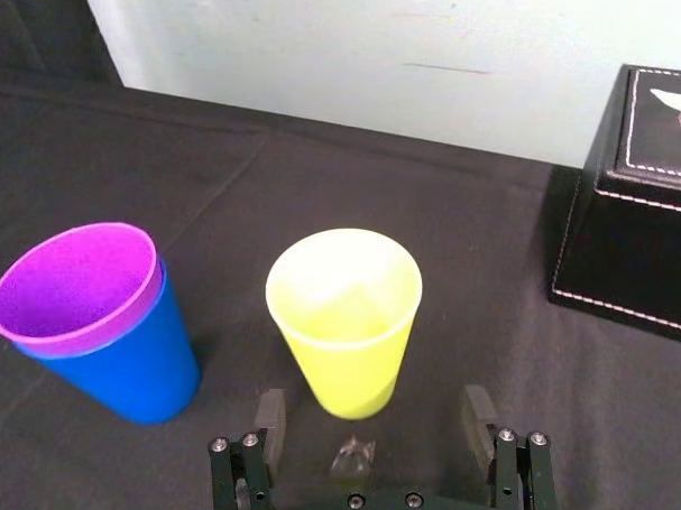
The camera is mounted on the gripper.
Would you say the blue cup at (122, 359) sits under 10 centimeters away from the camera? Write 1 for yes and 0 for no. 0
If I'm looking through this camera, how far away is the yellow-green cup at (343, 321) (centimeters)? Approximately 22.9 centimeters.
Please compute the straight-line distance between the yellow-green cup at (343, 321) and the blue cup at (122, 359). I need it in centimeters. ~10.3 centimeters
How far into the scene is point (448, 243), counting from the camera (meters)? The camera is 0.308 meters from point (448, 243).
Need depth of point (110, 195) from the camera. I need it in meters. Roughly 0.377 meters.
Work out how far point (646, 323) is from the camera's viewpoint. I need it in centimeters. Around 24.4 centimeters.
